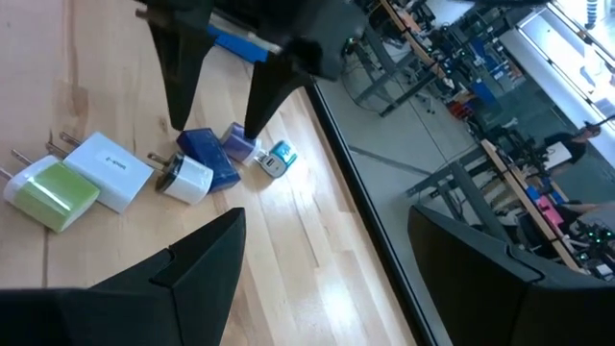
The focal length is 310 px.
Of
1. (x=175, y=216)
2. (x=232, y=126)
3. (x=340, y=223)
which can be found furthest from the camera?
(x=340, y=223)

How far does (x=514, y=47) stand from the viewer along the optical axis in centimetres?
447.3

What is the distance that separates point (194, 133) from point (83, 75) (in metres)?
0.101

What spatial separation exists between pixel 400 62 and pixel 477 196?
5.480 ft

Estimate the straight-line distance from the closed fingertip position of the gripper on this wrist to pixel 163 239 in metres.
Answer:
0.174

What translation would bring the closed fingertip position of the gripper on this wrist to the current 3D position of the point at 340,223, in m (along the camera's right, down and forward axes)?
(0.035, 0.051, 0.301)

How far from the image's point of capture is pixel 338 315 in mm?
316

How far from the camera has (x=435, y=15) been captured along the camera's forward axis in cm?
384.8

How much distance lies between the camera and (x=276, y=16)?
20.7 centimetres

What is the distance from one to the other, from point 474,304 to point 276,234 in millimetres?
257

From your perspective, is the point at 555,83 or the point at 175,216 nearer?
the point at 175,216

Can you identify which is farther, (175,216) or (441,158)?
(441,158)

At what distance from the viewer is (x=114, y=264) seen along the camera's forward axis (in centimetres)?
20.1

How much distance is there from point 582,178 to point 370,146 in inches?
96.29

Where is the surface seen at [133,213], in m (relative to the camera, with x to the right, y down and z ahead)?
(-0.127, 0.032, 0.228)

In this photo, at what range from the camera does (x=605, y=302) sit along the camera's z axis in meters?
0.045

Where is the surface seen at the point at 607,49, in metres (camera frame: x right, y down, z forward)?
(3.864, -1.546, 3.962)

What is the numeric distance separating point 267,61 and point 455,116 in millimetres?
5220

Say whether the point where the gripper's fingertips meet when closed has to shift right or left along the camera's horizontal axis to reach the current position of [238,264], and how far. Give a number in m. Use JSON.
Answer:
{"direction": "left", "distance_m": 0.032}

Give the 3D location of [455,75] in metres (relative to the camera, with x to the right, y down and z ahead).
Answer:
(1.781, -1.128, 3.683)

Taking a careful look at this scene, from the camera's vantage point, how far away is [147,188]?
246 millimetres

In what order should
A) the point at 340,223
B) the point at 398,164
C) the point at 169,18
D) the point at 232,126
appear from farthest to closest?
1. the point at 398,164
2. the point at 340,223
3. the point at 232,126
4. the point at 169,18

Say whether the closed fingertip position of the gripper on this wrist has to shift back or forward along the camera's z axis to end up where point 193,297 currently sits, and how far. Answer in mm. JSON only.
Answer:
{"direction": "back", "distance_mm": 42}

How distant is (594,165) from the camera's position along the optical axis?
3320mm

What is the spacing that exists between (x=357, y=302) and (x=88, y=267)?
263mm

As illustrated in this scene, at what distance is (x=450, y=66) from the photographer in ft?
11.742

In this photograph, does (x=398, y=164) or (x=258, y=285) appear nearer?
(x=258, y=285)
